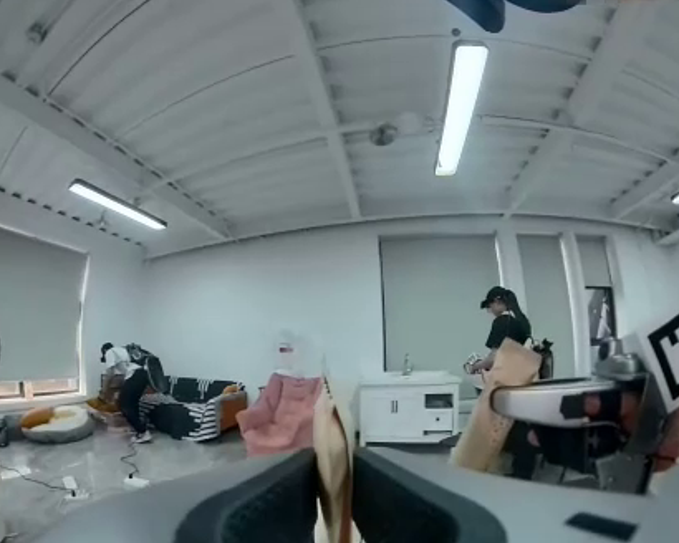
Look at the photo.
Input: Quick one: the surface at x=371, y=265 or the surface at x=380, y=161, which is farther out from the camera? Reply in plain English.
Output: The surface at x=371, y=265 is the more distant one.
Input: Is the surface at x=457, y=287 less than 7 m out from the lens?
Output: Yes
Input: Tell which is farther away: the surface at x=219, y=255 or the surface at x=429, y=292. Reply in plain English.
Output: I think the surface at x=219, y=255.
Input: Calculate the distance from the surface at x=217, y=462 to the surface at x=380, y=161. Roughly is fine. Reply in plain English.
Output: Looks like 3.4 m.
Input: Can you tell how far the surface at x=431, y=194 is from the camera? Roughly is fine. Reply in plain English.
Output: It's 3.0 m away.
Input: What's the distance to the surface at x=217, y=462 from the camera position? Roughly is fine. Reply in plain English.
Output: Maybe 1.8 m.
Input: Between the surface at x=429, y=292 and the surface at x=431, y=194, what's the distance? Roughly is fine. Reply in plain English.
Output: It's about 1.2 m.
